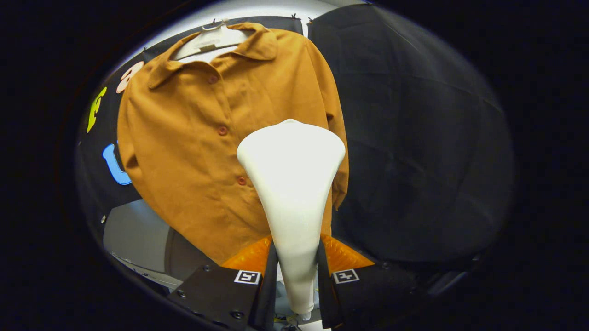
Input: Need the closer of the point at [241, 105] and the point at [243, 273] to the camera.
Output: the point at [243, 273]
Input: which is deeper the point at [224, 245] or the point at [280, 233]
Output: the point at [224, 245]
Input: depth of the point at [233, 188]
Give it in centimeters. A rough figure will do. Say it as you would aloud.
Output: twenty-four centimetres
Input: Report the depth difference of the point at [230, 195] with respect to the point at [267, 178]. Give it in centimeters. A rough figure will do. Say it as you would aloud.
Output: fourteen centimetres
